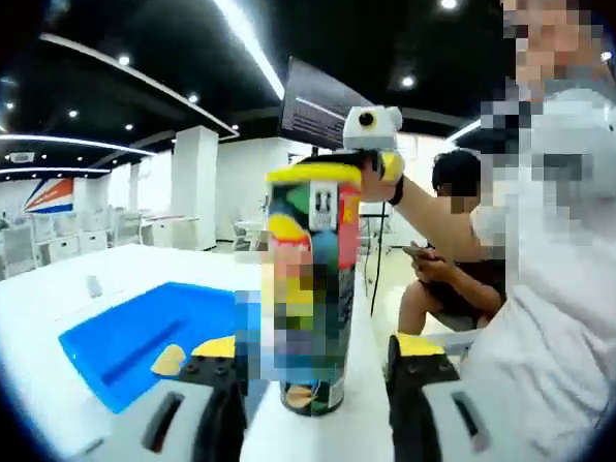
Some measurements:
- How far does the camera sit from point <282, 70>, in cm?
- about 237.4 cm
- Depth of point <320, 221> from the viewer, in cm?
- about 11.6 cm
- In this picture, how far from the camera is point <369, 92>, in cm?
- about 292.1 cm
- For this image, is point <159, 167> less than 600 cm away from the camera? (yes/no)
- yes
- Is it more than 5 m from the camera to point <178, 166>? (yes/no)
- no
